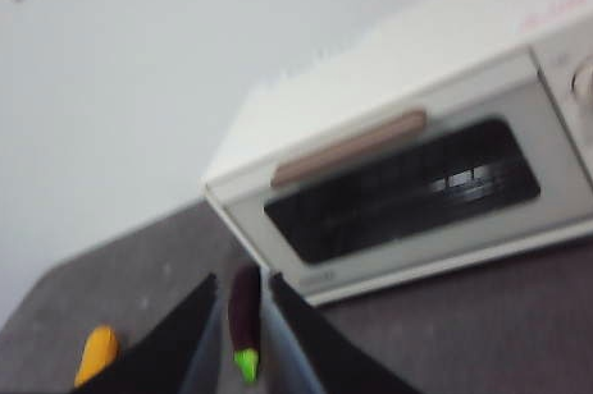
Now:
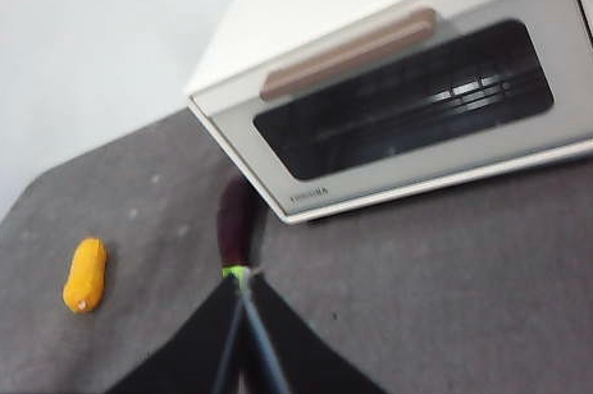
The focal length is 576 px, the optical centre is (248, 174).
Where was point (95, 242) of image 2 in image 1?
[106, 332]
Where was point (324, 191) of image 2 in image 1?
[332, 274]
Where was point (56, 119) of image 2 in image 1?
[72, 212]
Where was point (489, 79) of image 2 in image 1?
[481, 169]
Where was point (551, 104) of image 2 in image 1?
[539, 191]
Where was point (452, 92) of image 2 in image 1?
[448, 181]
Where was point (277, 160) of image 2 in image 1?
[287, 246]
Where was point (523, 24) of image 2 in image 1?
[506, 121]
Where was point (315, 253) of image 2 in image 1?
hidden
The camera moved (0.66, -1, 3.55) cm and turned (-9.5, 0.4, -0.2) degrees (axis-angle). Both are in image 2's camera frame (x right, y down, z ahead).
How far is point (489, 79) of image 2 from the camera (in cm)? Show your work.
Match in image 1: (481, 169)
Lens distortion: small
With the camera's turn undone = (481, 169) rotated by (9.5, -0.4, 0.2) degrees = (480, 73)
Parallax in x = 480 − 489 = -9 px, too small to triangulate
Depth by eye ≈ 41.6 cm
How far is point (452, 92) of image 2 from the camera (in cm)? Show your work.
Match in image 1: (448, 181)
Lens distortion: small
With the camera's turn undone = (448, 181) rotated by (9.5, -0.4, 0.2) degrees = (446, 86)
Parallax in x = 446 − 452 = -6 px, too small to triangulate
Depth by eye ≈ 43.1 cm
